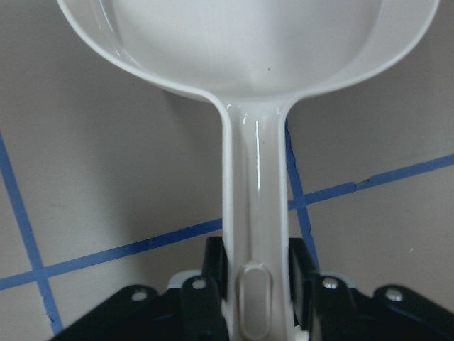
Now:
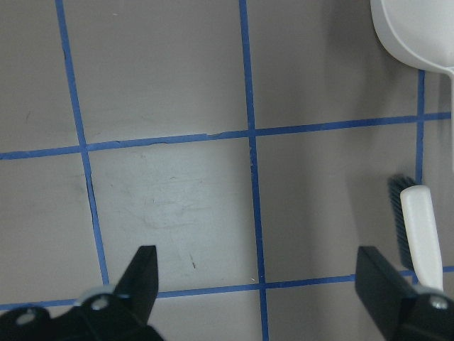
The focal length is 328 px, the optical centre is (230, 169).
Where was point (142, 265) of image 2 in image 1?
on the gripper
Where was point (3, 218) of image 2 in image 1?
out of view
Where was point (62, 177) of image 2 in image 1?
out of view
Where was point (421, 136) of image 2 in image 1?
[303, 215]
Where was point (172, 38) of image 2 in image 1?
out of view
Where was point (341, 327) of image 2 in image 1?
out of view
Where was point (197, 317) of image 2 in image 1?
out of view
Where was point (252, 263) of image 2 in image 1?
out of view
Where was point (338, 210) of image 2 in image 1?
out of view
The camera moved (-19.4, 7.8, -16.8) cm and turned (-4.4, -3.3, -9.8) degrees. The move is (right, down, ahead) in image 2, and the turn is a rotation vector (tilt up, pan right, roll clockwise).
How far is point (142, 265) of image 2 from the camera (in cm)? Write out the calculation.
Match in image 1: it moves with the camera, so can't triangulate
Depth ≈ 11.9 cm
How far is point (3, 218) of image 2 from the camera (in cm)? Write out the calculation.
Match in image 1: out of view, so can't triangulate
Depth ≈ 46.6 cm
